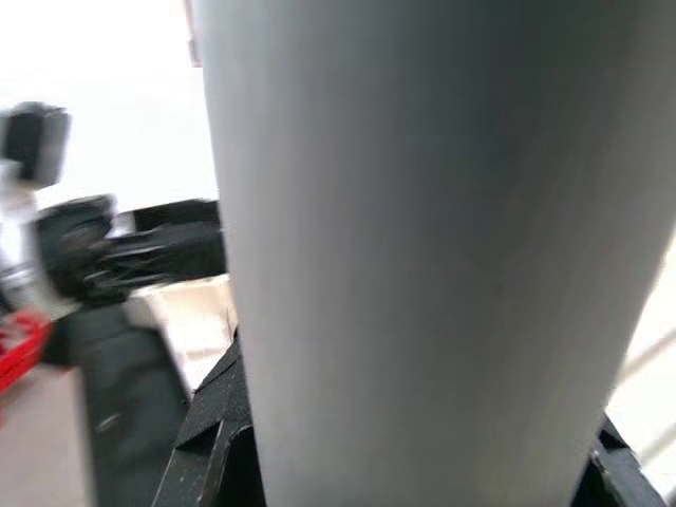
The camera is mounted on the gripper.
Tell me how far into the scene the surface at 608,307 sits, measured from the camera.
4.9 cm
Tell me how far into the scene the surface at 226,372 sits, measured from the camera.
7.5 cm
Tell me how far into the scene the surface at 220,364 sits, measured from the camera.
7.9 cm
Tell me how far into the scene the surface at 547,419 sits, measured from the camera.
5.4 cm
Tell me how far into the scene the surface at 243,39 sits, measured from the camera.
4.4 cm
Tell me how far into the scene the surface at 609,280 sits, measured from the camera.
4.8 cm
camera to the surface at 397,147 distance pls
4.2 cm
